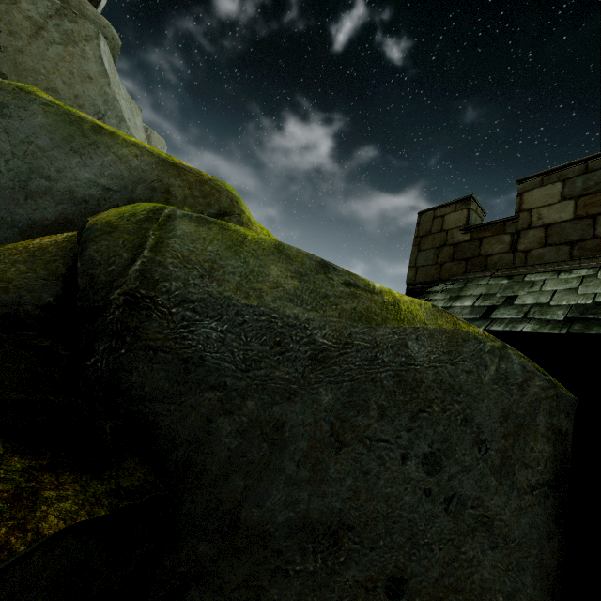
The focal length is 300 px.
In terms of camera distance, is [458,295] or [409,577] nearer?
[409,577]

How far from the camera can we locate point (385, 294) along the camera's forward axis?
3.01 meters

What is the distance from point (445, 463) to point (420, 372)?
32.3 inches

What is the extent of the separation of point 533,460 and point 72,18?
1410cm

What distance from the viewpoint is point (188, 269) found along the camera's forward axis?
2242 millimetres

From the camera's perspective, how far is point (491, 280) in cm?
524

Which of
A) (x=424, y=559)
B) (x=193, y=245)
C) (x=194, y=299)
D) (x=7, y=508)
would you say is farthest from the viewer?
(x=424, y=559)

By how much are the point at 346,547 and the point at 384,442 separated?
0.88m

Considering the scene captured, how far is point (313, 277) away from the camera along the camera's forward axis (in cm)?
271

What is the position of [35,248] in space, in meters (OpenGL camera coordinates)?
(-2.28, 0.45, -2.59)

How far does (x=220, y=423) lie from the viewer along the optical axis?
2.29m

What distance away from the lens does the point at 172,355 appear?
2.14 m

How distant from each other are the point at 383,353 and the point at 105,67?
11665 mm

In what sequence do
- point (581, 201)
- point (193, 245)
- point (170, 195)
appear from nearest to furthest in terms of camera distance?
1. point (193, 245)
2. point (170, 195)
3. point (581, 201)

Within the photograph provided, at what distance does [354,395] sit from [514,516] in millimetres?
1918

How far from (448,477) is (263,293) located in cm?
228

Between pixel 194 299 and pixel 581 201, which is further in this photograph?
pixel 581 201

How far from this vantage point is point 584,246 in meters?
4.59

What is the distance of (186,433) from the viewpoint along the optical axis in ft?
7.29

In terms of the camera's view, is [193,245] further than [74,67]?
No

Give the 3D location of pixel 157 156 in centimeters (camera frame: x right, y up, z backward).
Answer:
(-175, 176, -367)

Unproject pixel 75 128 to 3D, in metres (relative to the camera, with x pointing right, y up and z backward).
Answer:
(-2.50, 1.91, -3.33)

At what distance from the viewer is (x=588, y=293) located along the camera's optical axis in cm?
387
